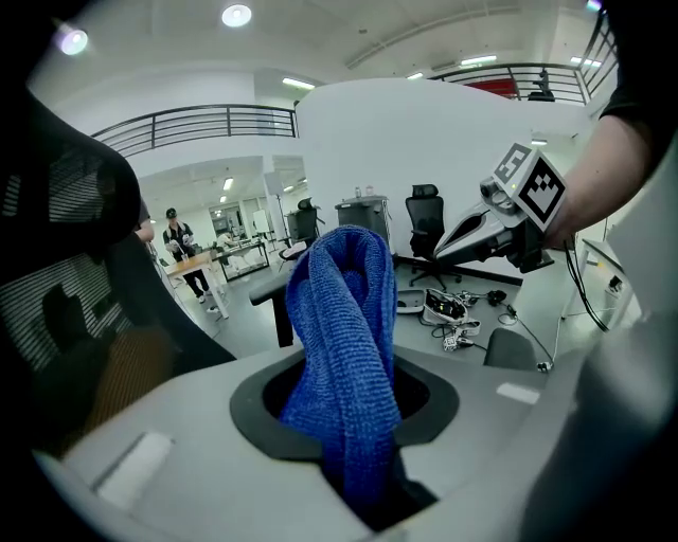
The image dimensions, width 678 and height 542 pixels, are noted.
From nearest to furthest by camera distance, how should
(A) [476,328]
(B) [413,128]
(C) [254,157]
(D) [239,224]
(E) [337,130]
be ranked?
(A) [476,328]
(B) [413,128]
(E) [337,130]
(C) [254,157]
(D) [239,224]

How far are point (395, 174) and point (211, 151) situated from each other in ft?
10.986

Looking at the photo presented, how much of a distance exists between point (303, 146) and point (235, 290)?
342.4cm

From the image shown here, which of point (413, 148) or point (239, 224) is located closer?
point (413, 148)

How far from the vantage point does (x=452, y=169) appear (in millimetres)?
1515

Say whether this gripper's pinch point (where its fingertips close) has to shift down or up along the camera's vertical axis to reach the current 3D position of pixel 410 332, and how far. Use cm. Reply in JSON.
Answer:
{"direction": "down", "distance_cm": 50.6}

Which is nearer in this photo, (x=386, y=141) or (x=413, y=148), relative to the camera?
(x=413, y=148)

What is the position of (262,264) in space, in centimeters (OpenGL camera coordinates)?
(-181.5, 3.5, -338.0)

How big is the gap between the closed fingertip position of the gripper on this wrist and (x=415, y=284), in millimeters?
1982

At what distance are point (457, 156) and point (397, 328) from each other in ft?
6.631

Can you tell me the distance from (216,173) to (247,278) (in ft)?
8.991

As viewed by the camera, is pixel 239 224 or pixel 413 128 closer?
pixel 413 128

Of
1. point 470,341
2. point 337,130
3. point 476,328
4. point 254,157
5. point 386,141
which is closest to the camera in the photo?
point 470,341

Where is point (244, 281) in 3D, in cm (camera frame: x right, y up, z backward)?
(-186.9, -29.3, -274.8)

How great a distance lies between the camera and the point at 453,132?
129.5 centimetres

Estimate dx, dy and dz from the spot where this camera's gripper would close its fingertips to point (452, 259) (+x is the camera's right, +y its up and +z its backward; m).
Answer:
(0.145, 0.061, -0.087)

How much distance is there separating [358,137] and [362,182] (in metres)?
0.768

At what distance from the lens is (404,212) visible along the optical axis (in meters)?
2.185

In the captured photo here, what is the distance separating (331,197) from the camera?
3.095 meters

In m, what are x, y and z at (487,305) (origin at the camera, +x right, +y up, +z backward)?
(1.445, -0.398, -1.245)

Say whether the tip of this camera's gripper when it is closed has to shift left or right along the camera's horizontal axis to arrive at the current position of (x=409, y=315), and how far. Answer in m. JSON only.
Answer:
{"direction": "right", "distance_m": 0.612}

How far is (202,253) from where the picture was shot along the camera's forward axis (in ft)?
6.610

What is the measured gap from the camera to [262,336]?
138.5 centimetres

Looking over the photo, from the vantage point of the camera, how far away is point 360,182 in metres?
2.498

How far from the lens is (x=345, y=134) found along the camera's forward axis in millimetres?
2305

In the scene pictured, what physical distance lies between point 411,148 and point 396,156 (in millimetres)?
236

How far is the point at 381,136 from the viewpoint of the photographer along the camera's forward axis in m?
1.918
